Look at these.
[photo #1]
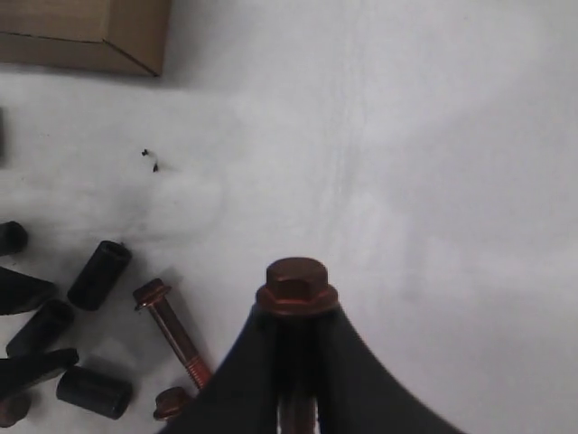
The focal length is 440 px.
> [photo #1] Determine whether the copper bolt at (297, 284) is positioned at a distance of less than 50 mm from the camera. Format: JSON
{"answer": false}
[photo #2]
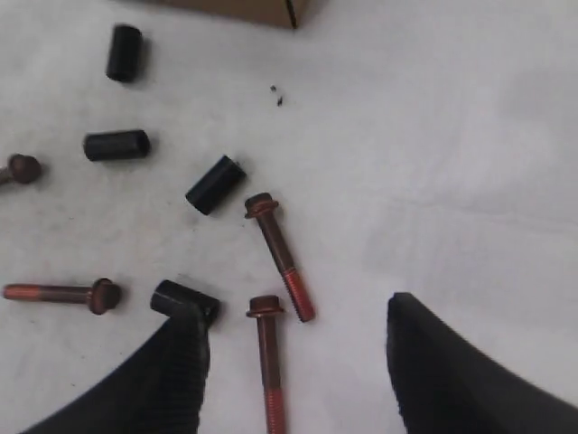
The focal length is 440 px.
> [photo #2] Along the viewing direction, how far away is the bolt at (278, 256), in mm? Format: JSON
{"answer_mm": 239}
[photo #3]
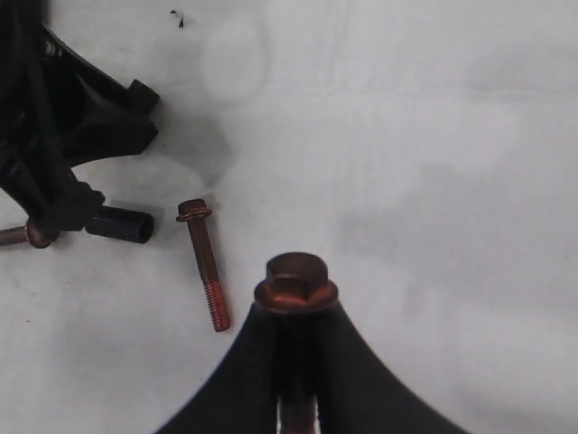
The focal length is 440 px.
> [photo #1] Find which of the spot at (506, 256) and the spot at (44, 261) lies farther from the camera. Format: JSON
{"answer": "spot at (44, 261)"}
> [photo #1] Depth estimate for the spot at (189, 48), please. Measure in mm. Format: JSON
{"answer_mm": 240}
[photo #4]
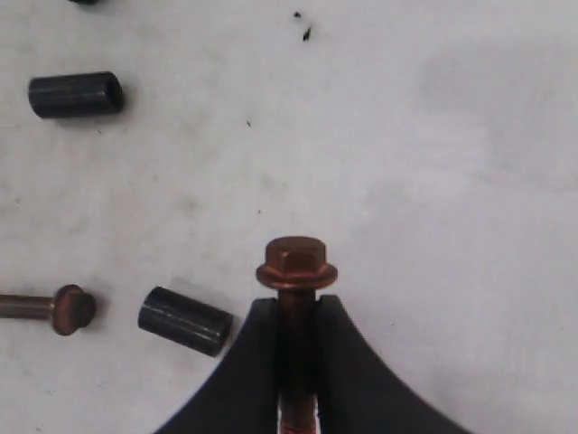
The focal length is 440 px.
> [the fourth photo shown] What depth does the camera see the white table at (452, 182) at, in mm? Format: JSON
{"answer_mm": 169}
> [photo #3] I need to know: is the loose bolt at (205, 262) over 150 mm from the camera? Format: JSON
{"answer": true}
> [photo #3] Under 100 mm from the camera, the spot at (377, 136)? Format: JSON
{"answer": false}
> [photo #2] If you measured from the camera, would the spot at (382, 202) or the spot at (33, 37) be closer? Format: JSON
{"answer": "spot at (382, 202)"}
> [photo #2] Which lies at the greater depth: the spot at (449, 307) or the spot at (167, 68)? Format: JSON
{"answer": "spot at (167, 68)"}
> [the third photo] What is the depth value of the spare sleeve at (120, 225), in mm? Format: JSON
{"answer_mm": 256}
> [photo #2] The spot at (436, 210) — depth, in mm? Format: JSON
{"answer_mm": 240}
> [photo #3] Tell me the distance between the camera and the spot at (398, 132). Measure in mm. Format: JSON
{"answer_mm": 257}
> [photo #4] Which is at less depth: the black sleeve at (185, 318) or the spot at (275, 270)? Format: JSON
{"answer": "spot at (275, 270)"}
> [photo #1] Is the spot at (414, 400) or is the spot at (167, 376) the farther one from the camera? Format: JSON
{"answer": "spot at (167, 376)"}
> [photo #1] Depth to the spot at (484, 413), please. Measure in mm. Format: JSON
{"answer_mm": 217}
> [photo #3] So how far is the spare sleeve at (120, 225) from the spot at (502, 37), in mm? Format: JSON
{"answer_mm": 246}
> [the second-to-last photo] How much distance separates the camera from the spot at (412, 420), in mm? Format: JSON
{"answer_mm": 66}
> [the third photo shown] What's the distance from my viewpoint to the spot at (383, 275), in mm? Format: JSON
{"answer_mm": 246}
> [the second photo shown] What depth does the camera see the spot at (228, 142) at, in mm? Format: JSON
{"answer_mm": 264}
